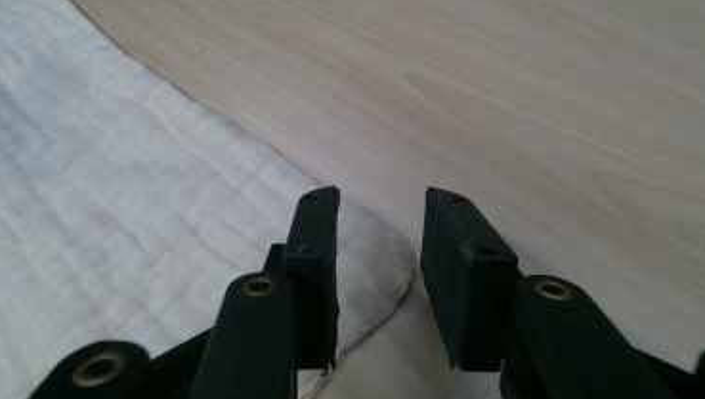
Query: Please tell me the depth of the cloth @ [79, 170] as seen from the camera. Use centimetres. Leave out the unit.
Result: 15.1
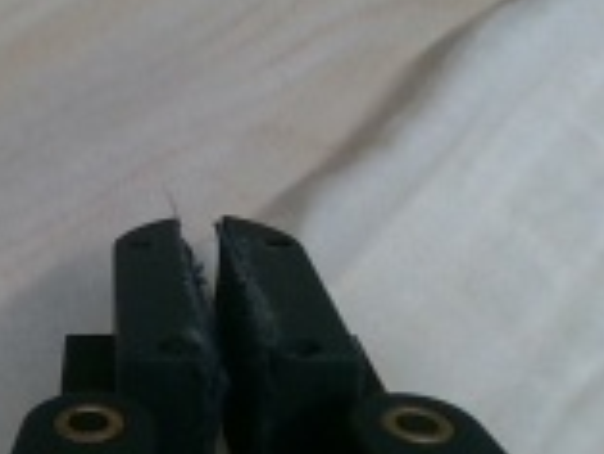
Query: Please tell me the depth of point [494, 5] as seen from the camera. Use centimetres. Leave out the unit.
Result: 15.3
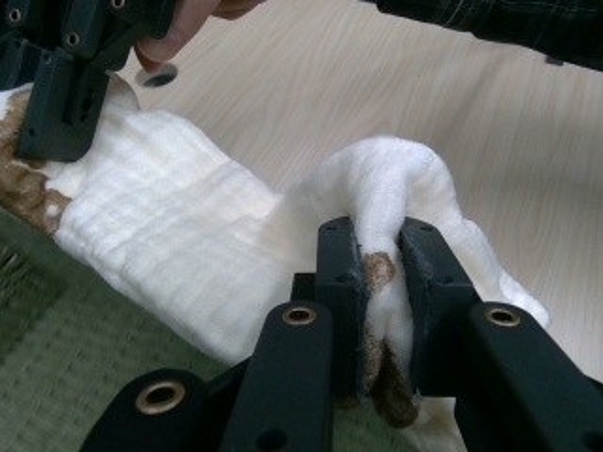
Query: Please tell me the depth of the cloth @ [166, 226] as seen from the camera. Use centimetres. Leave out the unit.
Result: 14.4
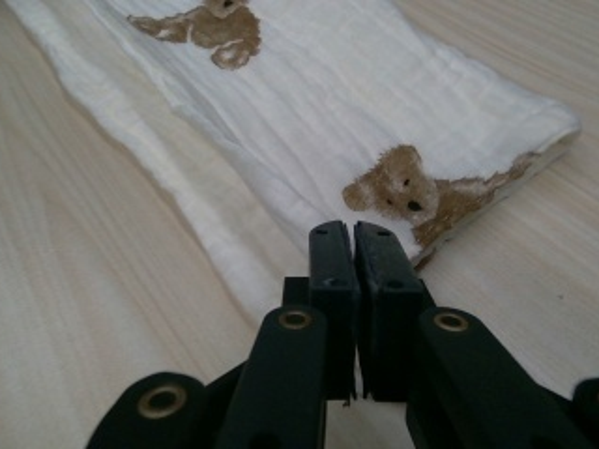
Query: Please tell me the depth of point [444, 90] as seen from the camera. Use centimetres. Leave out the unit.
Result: 17.6
